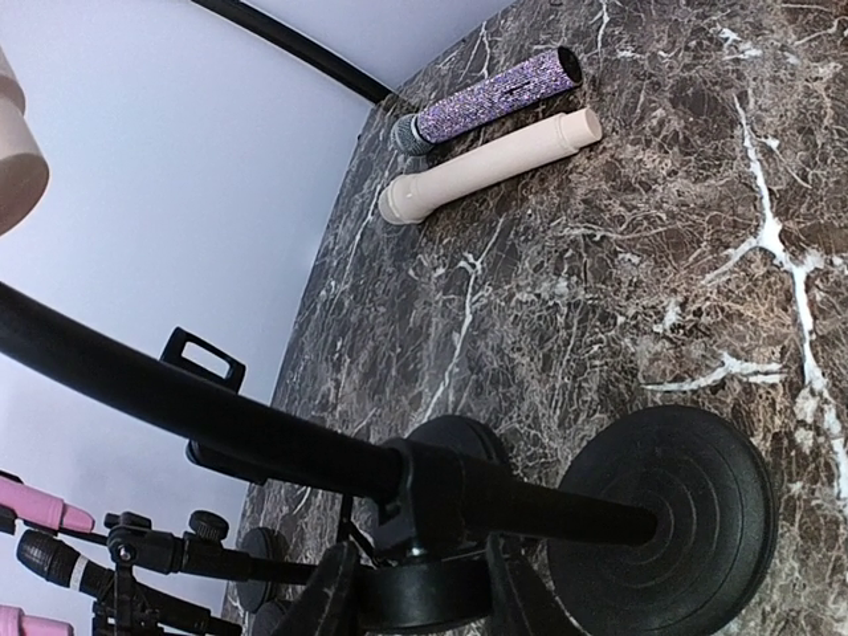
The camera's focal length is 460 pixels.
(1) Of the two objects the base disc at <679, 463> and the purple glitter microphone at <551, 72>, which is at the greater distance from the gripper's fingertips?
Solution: The purple glitter microphone.
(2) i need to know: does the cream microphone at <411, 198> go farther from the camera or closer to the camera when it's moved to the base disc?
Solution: Closer.
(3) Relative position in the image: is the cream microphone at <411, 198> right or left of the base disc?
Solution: Left.
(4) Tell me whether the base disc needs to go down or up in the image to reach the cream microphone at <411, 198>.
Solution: Up.
